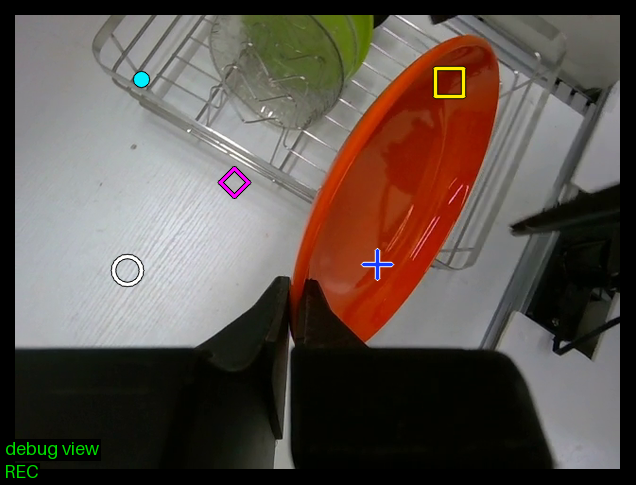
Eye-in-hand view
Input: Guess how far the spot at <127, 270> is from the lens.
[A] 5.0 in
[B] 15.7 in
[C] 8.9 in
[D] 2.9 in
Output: B
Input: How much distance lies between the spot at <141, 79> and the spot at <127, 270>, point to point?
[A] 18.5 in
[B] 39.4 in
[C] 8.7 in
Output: C
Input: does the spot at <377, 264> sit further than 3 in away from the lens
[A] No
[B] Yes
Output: B
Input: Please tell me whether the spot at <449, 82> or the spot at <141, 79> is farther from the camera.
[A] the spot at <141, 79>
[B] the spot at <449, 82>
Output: A
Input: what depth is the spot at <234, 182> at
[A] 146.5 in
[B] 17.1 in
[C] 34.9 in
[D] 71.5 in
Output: B
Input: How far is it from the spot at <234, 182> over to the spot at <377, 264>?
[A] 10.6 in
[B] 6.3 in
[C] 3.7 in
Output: A
